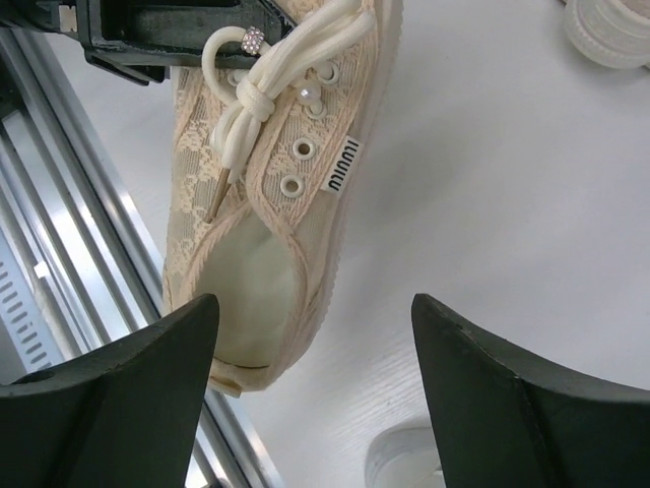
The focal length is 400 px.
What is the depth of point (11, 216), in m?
0.387
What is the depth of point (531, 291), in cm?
32.6
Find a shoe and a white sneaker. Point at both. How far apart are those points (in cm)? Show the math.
Shoe: at (271, 136), depth ≈ 14.7 cm
White sneaker: at (402, 460), depth ≈ 29.4 cm
Offset in the image plane ≈ 21.4 cm
Depth offset = 29.4 - 14.7 = 14.7 cm
Total distance = √(offset in the image plane² + depth offset²) = √(21.4² + 14.7²) = 26.0 cm
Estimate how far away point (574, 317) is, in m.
0.321
